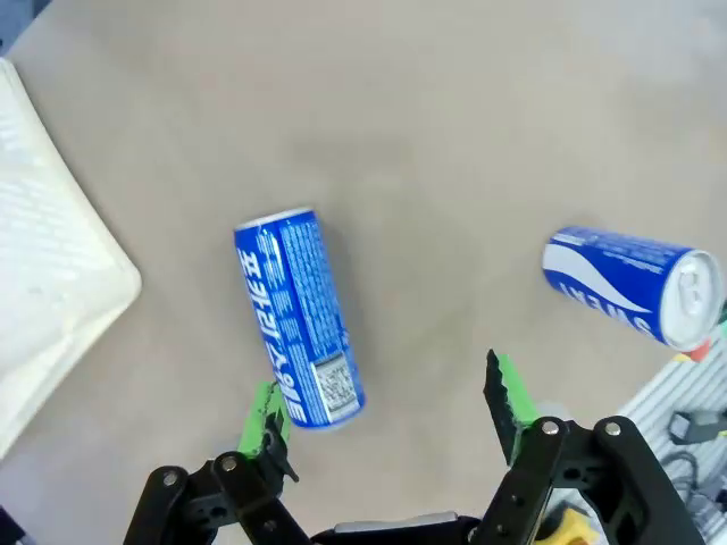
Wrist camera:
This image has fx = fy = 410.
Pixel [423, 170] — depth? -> Approximately 26.6 centimeters.
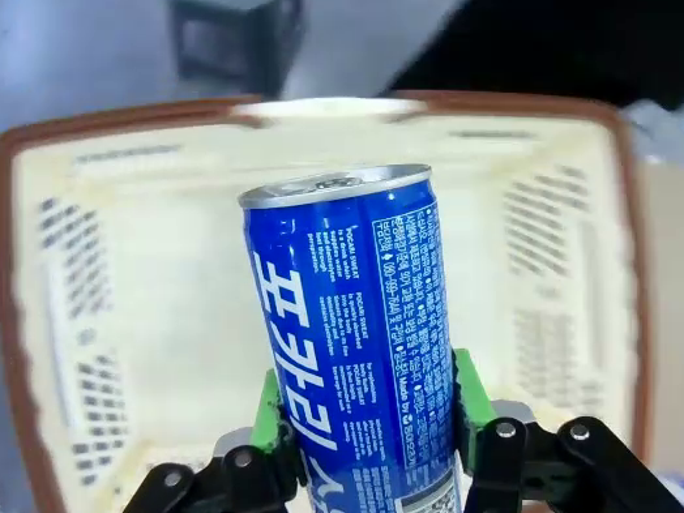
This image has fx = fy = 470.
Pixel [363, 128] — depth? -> Approximately 27.5 centimeters.
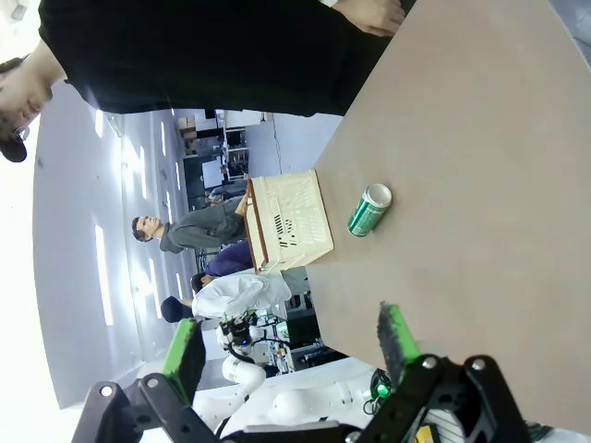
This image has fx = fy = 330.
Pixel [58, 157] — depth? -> Approximately 243.4 centimeters.
